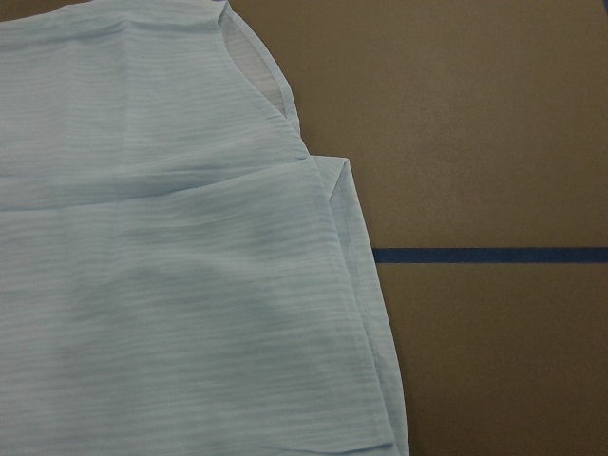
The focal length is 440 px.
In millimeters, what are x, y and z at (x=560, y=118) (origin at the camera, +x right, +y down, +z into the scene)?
(180, -76, 308)

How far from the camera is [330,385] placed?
0.792 feet

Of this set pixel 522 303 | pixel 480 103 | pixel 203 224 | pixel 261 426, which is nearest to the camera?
pixel 261 426

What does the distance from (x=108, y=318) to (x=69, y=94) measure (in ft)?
0.626

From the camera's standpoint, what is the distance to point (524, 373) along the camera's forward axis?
0.799ft

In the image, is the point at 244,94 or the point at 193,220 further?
the point at 244,94

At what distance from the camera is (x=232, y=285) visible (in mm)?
264

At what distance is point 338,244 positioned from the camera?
0.274 metres

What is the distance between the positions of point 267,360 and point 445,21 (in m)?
0.292

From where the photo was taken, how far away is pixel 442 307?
261mm

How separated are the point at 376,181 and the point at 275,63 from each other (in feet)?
0.429

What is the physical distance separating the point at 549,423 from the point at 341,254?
0.473 feet

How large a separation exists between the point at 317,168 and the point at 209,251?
0.089 m

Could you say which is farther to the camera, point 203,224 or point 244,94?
point 244,94

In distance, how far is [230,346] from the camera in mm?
252

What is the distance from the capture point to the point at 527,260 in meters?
0.269

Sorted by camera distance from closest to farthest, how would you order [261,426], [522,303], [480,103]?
1. [261,426]
2. [522,303]
3. [480,103]

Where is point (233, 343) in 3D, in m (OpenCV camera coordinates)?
(-0.041, 0.067, 0.252)

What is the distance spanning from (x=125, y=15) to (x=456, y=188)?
0.308 metres

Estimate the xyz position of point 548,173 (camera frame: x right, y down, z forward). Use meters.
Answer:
(0.162, -0.035, 0.291)

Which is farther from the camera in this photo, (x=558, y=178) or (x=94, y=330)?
(x=558, y=178)

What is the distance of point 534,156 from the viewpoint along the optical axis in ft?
0.974

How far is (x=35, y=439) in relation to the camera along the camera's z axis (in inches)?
9.60
